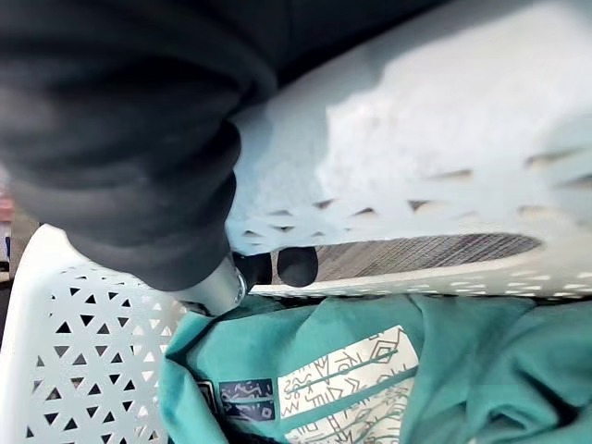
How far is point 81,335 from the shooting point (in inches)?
7.04

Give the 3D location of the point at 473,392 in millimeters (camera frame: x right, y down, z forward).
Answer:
(92, 79, 138)

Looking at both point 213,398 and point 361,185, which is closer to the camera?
point 361,185

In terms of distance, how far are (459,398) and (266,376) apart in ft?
0.345

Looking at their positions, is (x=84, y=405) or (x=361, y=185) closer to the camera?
(x=361, y=185)

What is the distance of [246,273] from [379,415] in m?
0.118

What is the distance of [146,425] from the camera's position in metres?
0.198

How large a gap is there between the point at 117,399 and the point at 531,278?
0.816 ft

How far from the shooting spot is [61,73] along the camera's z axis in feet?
0.116

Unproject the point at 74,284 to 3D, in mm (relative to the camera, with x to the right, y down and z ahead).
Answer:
(-135, 33, 178)

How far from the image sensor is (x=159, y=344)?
0.207 meters

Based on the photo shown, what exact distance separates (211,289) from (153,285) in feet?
0.054

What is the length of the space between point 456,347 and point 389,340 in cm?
3.2

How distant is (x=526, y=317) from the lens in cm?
13.9

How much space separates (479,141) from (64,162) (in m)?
0.068

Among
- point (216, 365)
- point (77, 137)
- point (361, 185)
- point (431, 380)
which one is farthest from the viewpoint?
point (216, 365)

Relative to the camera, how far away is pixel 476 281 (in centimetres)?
13.5

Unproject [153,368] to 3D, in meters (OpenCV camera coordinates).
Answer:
(-0.098, 0.098, 0.203)

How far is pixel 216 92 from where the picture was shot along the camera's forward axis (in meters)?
0.045

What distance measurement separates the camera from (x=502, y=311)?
0.150m

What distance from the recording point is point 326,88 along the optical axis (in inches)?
1.97

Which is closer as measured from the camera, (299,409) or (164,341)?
(299,409)

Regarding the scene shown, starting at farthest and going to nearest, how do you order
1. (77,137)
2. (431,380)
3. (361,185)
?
1. (431,380)
2. (361,185)
3. (77,137)
